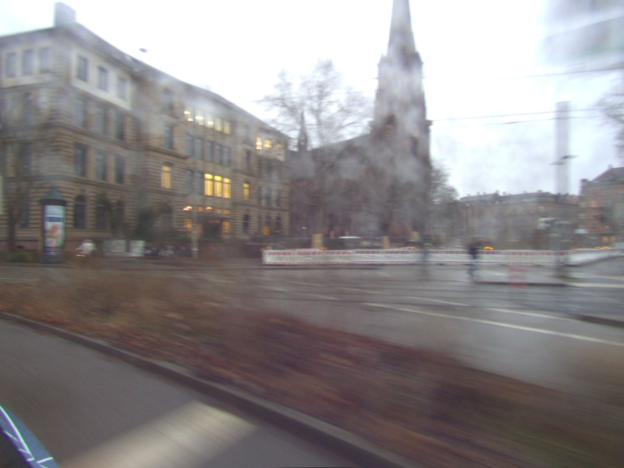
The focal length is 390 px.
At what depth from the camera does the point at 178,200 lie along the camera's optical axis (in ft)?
151

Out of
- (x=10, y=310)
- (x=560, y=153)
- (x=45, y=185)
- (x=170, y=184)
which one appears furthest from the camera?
(x=170, y=184)

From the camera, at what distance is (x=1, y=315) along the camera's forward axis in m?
7.64

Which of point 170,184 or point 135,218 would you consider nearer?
point 135,218

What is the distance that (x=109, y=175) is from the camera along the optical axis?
39761 mm

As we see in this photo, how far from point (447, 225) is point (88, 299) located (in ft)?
244

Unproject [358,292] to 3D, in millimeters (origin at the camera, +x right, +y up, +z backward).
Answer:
(1465, -1767, -12045)

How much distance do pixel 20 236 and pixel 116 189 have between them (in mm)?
9009

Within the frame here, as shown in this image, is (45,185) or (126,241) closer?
(45,185)

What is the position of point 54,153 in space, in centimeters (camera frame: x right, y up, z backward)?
(-2239, 684, -3445)

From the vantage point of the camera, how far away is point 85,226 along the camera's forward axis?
3721 cm

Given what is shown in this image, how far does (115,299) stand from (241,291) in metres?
4.03

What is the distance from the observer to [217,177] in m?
53.0

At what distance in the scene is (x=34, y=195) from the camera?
34.9 meters

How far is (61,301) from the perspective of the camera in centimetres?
795

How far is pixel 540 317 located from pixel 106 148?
40798 mm

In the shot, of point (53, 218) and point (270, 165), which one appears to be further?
point (270, 165)

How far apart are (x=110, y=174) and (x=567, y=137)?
39.2 meters

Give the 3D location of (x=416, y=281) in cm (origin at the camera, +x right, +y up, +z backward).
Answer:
(761, -337, -2804)

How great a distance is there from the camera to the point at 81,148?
120 ft

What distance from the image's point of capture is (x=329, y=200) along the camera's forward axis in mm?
47269

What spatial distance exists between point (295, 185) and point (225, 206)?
20035 mm

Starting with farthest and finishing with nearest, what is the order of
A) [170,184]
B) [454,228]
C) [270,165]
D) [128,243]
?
1. [454,228]
2. [170,184]
3. [270,165]
4. [128,243]
